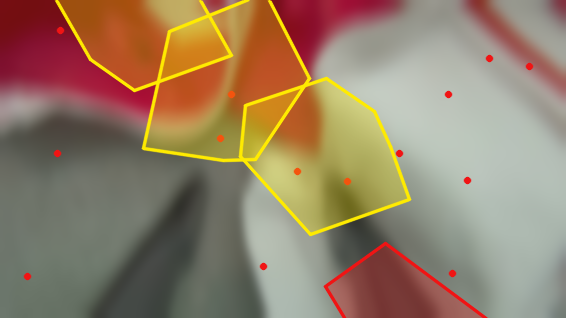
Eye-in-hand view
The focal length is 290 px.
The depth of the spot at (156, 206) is 8.7 cm.
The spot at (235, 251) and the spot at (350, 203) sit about 3.9 cm from each other.
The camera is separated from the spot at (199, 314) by 7.9 cm.
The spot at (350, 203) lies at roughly 9.1 cm from the camera.
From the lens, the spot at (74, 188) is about 8.2 cm away.
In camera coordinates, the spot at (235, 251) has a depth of 8.9 cm.
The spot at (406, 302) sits 6.5 cm from the camera.
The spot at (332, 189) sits 9.7 cm from the camera.
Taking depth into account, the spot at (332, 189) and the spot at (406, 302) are 4.0 cm apart.
